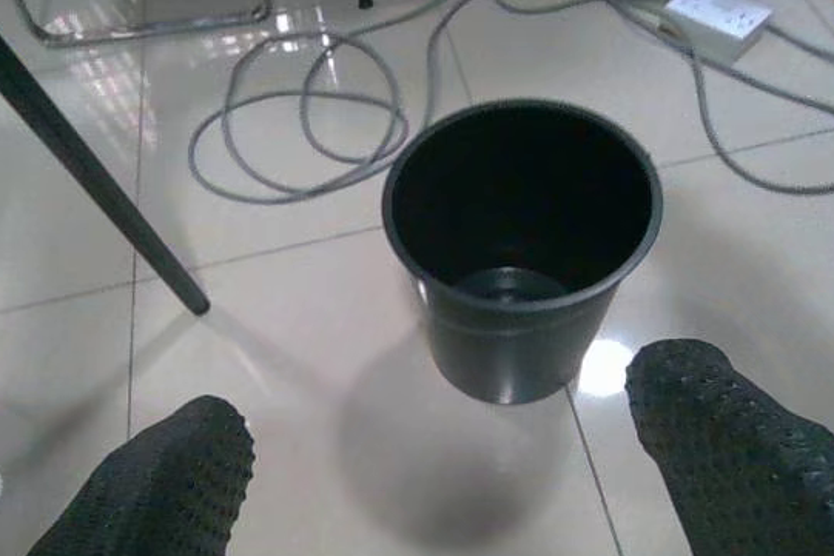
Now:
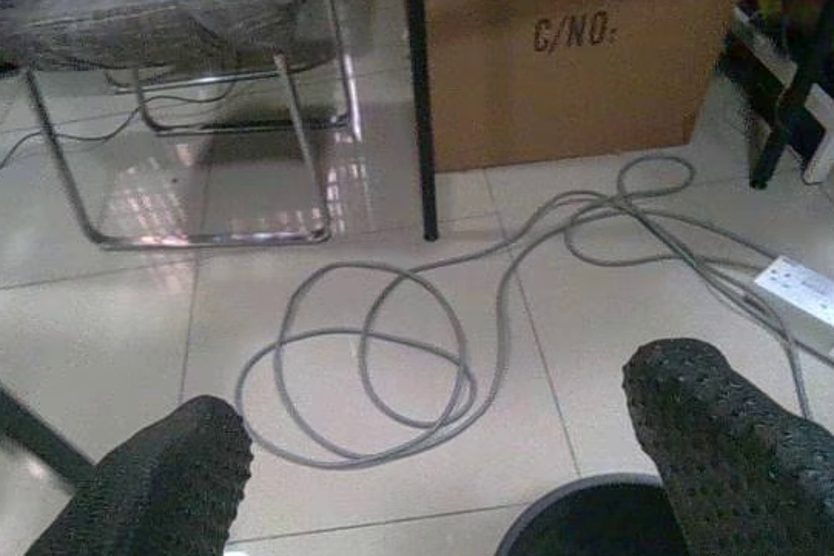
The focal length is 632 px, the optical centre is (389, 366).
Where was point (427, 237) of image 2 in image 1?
[362, 6]
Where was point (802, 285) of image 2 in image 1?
[710, 5]
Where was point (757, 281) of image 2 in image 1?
[670, 5]
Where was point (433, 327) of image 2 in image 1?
[368, 81]
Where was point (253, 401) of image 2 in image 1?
[205, 159]
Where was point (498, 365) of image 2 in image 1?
[428, 107]
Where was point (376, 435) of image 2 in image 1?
[317, 173]
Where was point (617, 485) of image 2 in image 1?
[499, 110]
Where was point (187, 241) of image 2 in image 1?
[131, 31]
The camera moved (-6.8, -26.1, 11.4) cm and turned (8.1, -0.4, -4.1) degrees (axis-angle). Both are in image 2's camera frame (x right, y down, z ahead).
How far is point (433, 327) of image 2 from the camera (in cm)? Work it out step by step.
Same point in image 1: (368, 81)
Lens distortion: small
Corrected for the turn = (368, 81) rotated by (-8.1, 0.4, 4.1) degrees = (390, 182)
Shift in y = 182 - 327 = -145 px
Pixels from centre = 182 - 366 = -184 px
Depth = (focal length * move down - pixels from centre * move ahead) / shift = (632 * (-26.1) - (-184) * 11.4) / (-145) = (-16495.2 - (-2097.6)) / (-145) = -14397.6 / (-145) = 99.3 cm
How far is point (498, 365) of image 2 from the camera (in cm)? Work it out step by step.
Same point in image 1: (428, 107)
Lens distortion: small
Corrected for the turn = (428, 107) rotated by (-8.1, 0.4, 4.1) degrees = (445, 209)
Shift in y = 209 - 365 = -156 px
Pixels from centre = 209 - 366 = -157 px
Depth = (focal length * move down - pixels from centre * move ahead) / shift = (632 * (-26.1) - (-157) * 11.4) / (-156) = (-16495.2 - (-1789.8)) / (-156) = -14705.4 / (-156) = 94.3 cm
